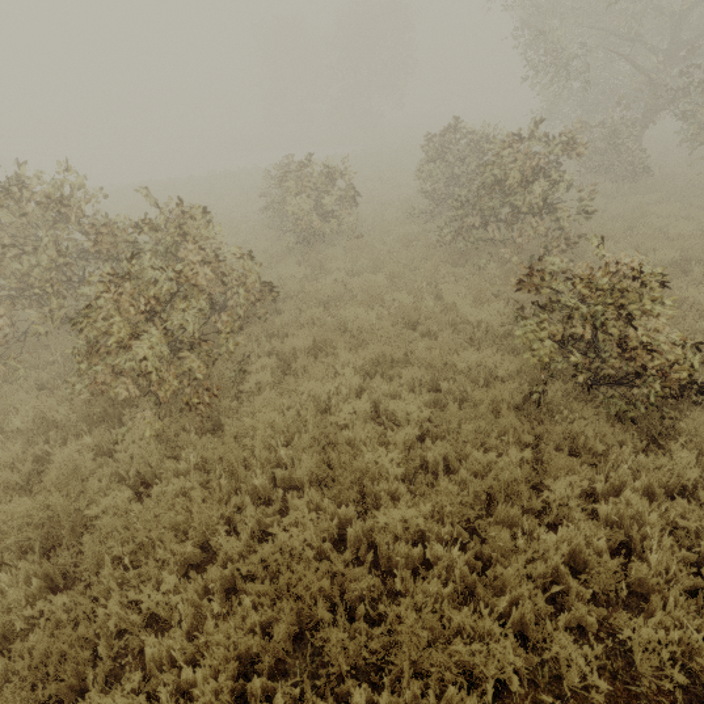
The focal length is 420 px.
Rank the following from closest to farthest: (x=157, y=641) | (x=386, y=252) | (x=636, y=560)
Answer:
1. (x=157, y=641)
2. (x=636, y=560)
3. (x=386, y=252)

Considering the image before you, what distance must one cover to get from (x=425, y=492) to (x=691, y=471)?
8.50 feet

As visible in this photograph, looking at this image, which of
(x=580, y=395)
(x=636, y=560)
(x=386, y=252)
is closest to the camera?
(x=636, y=560)

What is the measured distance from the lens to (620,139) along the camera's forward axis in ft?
47.6

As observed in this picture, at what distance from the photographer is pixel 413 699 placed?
10.9 feet

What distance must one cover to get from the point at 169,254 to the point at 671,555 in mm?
7458

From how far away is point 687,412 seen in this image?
5.14 m

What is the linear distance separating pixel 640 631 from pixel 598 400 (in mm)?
2563

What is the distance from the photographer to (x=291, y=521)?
4.23m

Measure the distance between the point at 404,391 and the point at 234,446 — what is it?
2.54 meters

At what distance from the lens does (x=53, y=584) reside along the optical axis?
424 centimetres

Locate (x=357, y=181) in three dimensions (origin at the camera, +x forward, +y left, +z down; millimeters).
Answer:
(20420, -215, -8489)

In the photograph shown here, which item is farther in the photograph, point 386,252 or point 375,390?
point 386,252

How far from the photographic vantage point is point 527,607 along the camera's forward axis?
12.0ft

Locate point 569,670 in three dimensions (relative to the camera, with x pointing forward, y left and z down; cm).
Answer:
(351, -169, 248)

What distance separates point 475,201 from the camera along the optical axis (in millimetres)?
10144

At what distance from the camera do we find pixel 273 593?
3646 millimetres

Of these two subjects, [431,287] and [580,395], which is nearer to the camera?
[580,395]

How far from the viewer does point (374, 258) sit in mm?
10441

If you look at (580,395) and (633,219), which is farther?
(633,219)

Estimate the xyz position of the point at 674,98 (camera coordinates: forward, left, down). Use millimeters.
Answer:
(13349, -10061, -7966)
